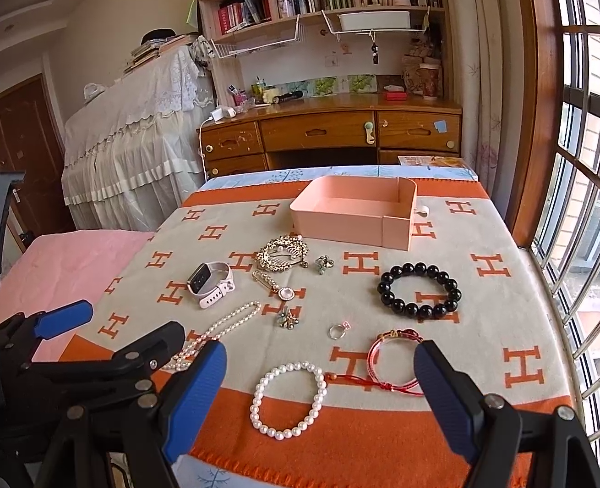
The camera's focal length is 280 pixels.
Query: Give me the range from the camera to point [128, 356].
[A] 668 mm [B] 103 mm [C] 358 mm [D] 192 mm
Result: B
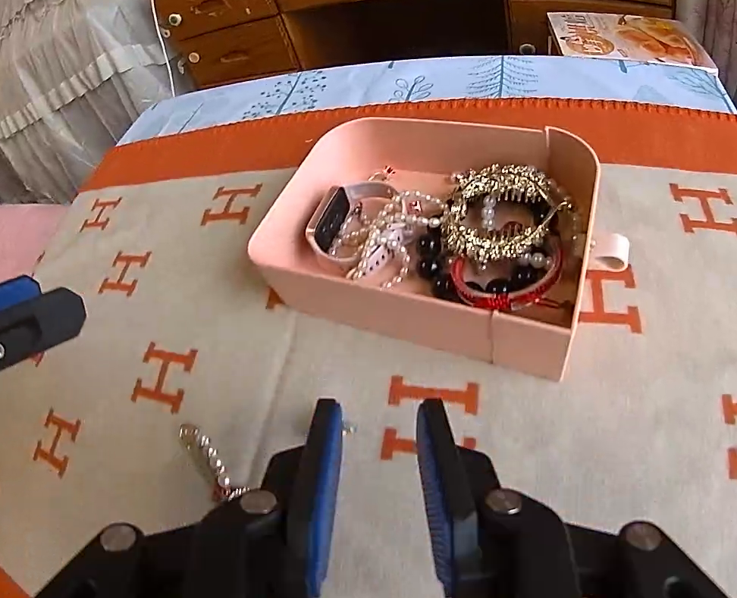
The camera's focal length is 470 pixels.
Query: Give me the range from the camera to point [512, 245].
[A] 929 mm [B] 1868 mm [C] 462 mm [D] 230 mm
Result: D
